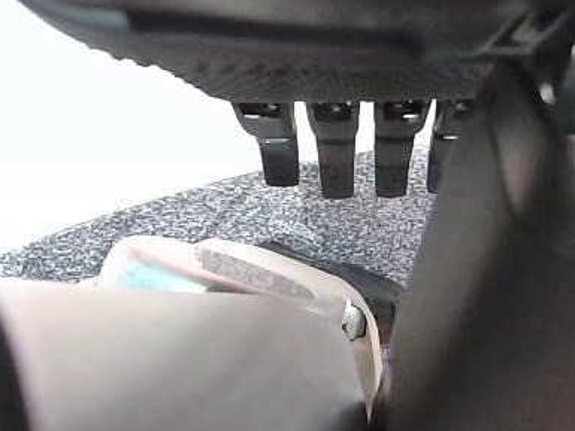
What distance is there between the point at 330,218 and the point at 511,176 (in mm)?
447

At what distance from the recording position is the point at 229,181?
51.2 cm

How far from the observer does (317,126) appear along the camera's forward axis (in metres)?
0.14

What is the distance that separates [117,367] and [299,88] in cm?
5.5

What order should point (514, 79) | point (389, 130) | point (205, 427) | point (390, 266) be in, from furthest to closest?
point (390, 266) → point (389, 130) → point (205, 427) → point (514, 79)

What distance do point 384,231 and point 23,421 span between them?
17.80 inches

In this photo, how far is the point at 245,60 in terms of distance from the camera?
0.07 m

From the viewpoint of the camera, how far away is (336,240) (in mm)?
498

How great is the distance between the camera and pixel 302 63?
6.7cm

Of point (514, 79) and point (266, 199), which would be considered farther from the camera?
point (266, 199)

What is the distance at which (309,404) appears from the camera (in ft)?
0.31

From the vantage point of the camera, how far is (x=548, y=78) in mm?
51

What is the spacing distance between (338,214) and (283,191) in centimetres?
6.6

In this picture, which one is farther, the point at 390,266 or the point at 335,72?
the point at 390,266

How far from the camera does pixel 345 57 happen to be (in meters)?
0.06

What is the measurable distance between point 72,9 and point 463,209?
0.06 metres

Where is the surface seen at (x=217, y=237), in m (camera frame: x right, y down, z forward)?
(-0.075, 0.025, 0.510)

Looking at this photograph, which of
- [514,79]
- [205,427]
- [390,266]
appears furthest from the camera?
[390,266]

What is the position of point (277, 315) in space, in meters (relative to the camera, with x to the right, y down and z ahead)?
(-0.002, 0.025, 0.112)

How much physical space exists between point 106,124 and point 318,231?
25.7cm

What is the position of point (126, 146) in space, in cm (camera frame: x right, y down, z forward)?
(-17.2, -7.4, 52.1)

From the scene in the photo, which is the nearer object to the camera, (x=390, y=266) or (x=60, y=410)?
(x=60, y=410)

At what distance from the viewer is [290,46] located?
0.200 feet
